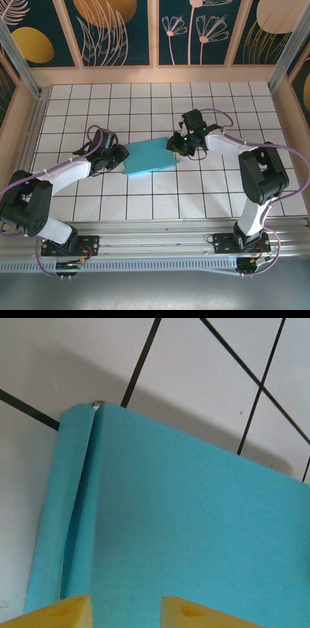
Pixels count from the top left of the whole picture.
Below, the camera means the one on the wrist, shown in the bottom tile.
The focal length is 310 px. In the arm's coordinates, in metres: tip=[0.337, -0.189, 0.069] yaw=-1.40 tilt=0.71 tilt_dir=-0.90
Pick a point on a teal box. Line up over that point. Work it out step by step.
Teal box: at (184, 519)
Going straight down, the gripper lands at: (72, 575)
Gap right in the picture: about 0.056 m
Gap up in the picture: about 0.016 m
Picture right, in the arm's axes = (cos(yaw), sin(yaw)) = (cos(-1.40), sin(-1.40)) = (0.170, -0.985)
Picture up, in the arm's axes = (-sin(yaw), cos(yaw)) = (0.985, 0.170)
Move = gap right * picture right + gap up * picture up = 0.056 * (0.170, -0.985) + 0.016 * (0.985, 0.170) = (0.025, -0.052) m
Target = tip + move = (0.337, -0.189) + (0.025, -0.052) = (0.362, -0.241) m
Distance to move = sqrt(0.025^2 + (-0.052)^2) = 0.058 m
Lined up before the move (within 0.02 m)? 0.058 >= 0.02, so no
